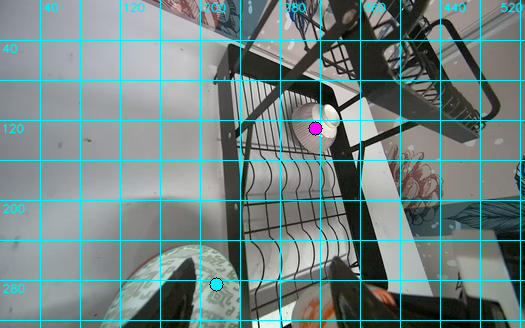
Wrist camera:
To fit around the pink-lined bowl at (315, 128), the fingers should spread 0.096 m.
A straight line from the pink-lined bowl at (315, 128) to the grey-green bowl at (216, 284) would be 0.295 m long.
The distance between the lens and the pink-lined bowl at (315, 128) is 0.368 m.
